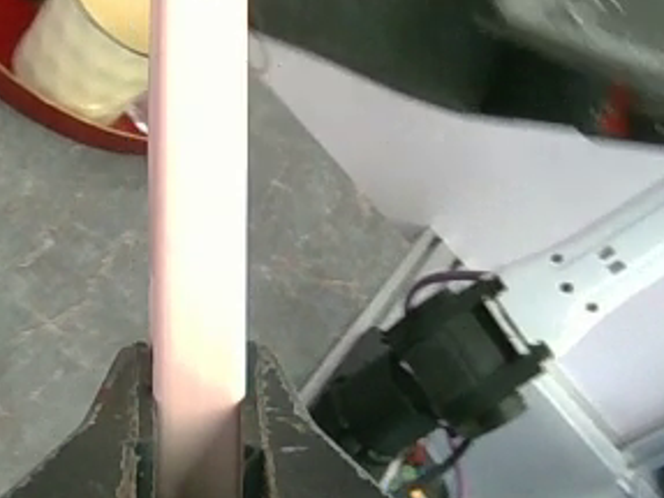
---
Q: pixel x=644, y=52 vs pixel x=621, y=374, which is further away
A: pixel x=621, y=374
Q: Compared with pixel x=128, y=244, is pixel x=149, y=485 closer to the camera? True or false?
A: true
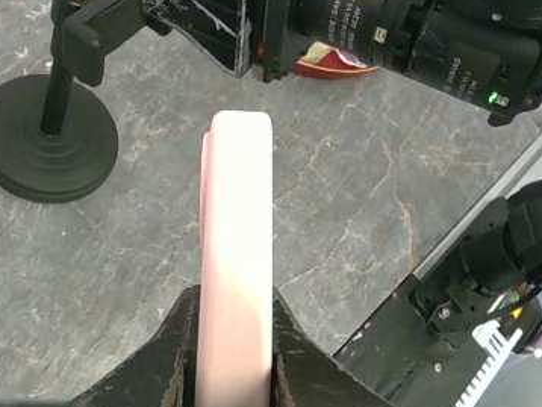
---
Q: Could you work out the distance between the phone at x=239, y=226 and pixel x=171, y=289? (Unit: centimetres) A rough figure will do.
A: 39
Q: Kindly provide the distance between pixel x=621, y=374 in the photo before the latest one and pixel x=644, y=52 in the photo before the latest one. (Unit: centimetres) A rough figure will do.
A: 80
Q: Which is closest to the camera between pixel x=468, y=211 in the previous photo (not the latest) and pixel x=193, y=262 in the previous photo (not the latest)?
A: pixel x=193, y=262 in the previous photo (not the latest)
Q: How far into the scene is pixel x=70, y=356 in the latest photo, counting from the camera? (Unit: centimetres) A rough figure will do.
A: 42
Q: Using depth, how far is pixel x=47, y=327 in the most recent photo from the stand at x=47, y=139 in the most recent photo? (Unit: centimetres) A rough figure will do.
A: 15
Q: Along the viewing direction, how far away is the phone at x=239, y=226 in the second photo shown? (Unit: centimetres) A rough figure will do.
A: 10
